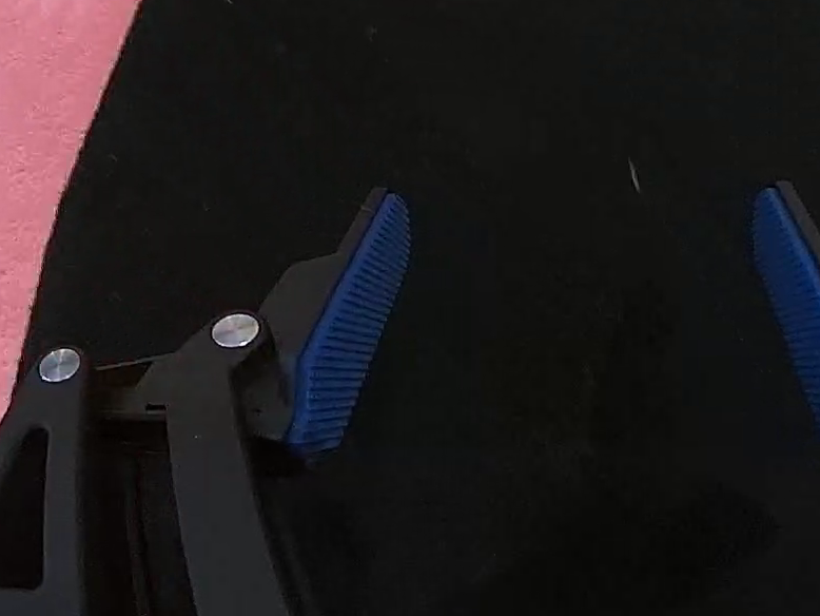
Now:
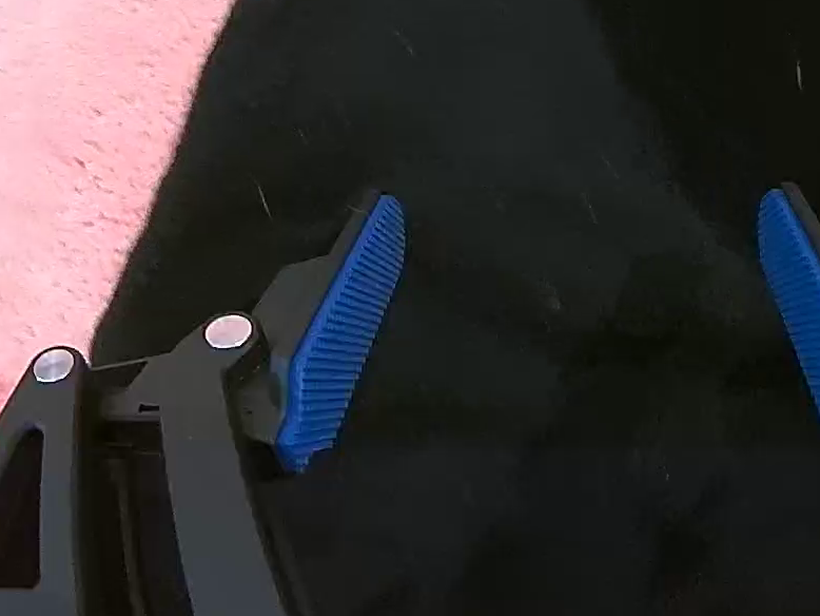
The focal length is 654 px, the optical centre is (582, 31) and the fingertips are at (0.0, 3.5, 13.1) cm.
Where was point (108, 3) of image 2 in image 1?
[5, 177]
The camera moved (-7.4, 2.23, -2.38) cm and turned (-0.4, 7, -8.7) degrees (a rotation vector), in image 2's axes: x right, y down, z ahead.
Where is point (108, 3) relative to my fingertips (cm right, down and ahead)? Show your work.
Same point in image 1: (5, 177)
Lens distortion: too large to triangulate
Estimated depth ≈ 14.1 cm
Right of the camera ≈ -12.7 cm
Down from the camera ≈ -0.7 cm
From the fingertips = (right, down, depth) - fingertips = (-12.7, -0.7, 14.1) - (0.0, 3.5, 13.1) = (-12.7, -4.2, 1.0) cm
Between the fingers? no
